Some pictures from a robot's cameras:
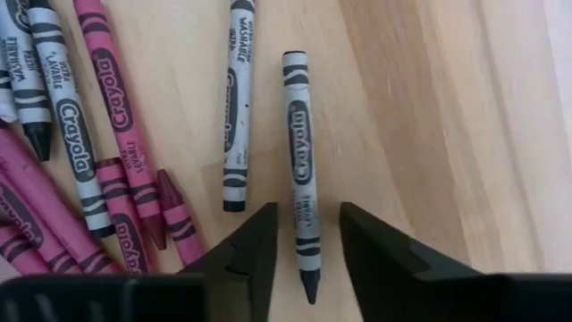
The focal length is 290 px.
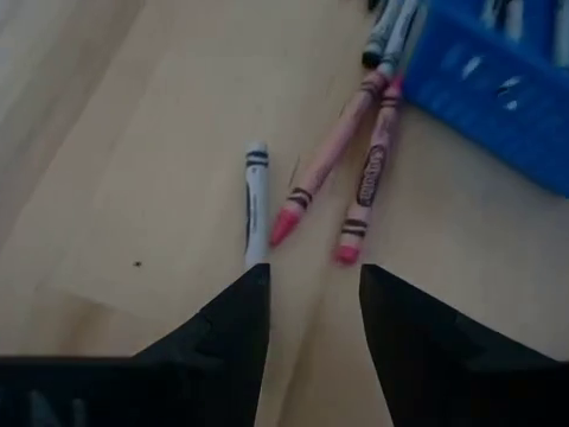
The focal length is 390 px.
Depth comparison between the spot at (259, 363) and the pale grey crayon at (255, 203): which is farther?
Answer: the pale grey crayon at (255, 203)
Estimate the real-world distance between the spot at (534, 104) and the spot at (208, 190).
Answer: 122 millimeters
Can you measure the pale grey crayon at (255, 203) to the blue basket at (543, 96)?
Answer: 106 millimeters
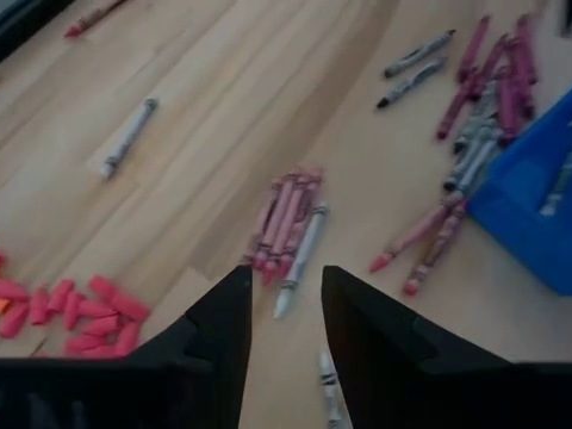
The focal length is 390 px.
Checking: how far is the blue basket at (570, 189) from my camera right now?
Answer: 323 millimeters
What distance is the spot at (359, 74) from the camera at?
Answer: 354 millimeters
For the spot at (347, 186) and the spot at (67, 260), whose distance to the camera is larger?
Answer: the spot at (347, 186)
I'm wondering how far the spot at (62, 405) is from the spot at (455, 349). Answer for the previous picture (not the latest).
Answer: 55 millimeters
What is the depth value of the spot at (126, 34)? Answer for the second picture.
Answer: 171 millimeters
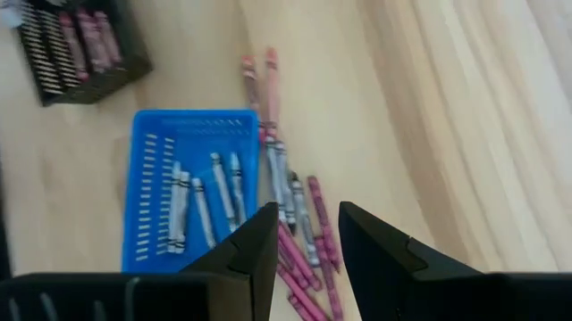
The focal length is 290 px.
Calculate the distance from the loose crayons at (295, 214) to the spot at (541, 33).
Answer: 273 millimeters
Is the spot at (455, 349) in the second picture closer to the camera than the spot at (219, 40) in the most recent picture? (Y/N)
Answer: Y
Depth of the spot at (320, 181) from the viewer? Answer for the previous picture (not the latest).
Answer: 305 millimeters
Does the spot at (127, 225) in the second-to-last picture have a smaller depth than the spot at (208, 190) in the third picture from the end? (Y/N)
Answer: N
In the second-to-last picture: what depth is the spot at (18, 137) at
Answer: 298 millimeters
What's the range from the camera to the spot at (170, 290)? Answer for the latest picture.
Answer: 35 millimeters
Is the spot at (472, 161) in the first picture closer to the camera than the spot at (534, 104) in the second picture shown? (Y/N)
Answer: Y
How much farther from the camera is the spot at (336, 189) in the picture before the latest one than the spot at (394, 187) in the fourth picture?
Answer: 40 millimeters
